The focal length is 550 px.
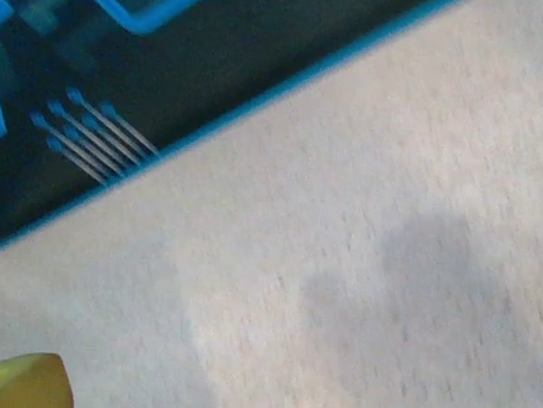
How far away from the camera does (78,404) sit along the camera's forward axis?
574 millimetres

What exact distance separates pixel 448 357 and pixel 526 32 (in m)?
0.302

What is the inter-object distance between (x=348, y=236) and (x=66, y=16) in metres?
0.426

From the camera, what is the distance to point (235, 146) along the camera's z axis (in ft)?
2.186

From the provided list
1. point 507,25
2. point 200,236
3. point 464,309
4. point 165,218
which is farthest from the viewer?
point 165,218

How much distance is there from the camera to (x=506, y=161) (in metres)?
0.406

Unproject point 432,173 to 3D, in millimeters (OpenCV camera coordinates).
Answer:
(135, -25, 448)

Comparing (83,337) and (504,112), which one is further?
(83,337)

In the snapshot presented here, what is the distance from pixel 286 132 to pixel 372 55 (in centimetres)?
12.8

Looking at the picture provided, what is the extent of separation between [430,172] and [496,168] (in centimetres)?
5.7

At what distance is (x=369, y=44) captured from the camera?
0.624 meters

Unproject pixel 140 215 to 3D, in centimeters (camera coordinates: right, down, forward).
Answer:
(-16.4, 1.4, 71.3)

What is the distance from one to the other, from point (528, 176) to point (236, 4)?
38.9 centimetres

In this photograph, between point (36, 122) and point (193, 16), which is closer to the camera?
point (193, 16)

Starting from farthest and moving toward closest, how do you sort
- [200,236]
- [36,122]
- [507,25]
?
[36,122] → [200,236] → [507,25]

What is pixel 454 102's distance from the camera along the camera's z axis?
0.477 meters

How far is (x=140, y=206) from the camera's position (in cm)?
72.8

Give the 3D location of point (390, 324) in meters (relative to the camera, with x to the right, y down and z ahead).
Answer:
(0.087, 0.088, 0.395)

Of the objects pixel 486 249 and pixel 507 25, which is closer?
pixel 486 249

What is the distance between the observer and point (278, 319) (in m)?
0.467

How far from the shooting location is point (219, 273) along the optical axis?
548mm

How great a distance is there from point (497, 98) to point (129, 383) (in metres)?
0.428

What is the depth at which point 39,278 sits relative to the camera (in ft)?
2.586
